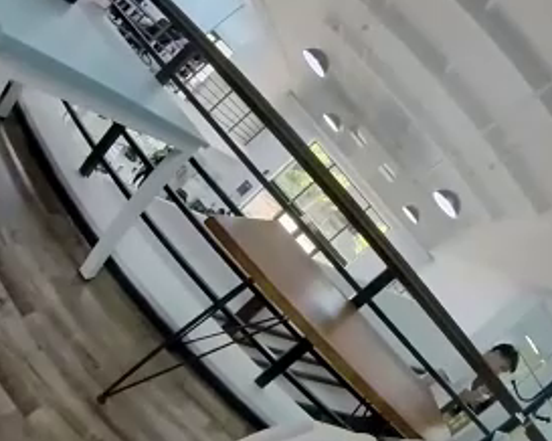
- Which one is closer up, the spot at pixel (158, 425) or the spot at pixel (132, 348)?
- It's the spot at pixel (158, 425).
- Which one is closer up, the spot at pixel (170, 324) or the spot at pixel (140, 201)?
- It's the spot at pixel (140, 201).
- Which one is closer up, the spot at pixel (138, 322) or the spot at pixel (120, 431)?
- It's the spot at pixel (120, 431).
- Can you tell if the spot at pixel (132, 304) is more than 230 cm away from the camera?
- nope
- How much is the distance from the spot at pixel (120, 431) to the spot at pixel (138, 322), in centimetres?
- Just about 48.1 cm.
- Let me check the distance from the spot at pixel (140, 201) to the spot at pixel (170, 324). (in centimetres)
- 52.9 cm or so.
